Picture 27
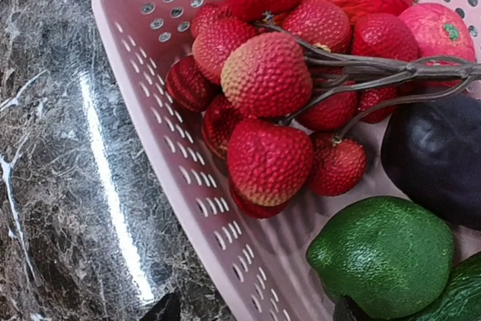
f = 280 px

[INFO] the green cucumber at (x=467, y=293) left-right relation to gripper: right
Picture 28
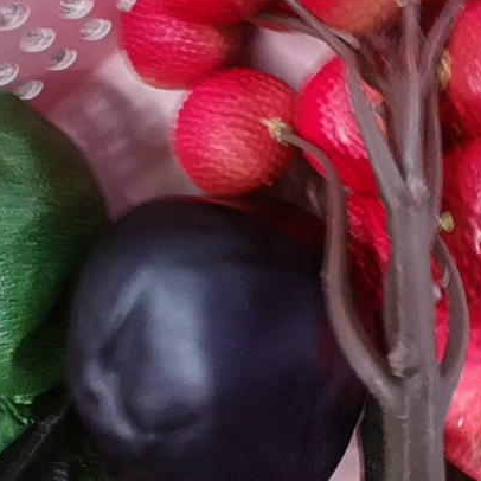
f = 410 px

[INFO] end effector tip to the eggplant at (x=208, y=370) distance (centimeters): 3.5
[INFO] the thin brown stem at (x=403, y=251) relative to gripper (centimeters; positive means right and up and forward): [2.5, 6.0, -1.7]
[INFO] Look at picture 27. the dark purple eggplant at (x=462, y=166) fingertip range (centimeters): 11.3
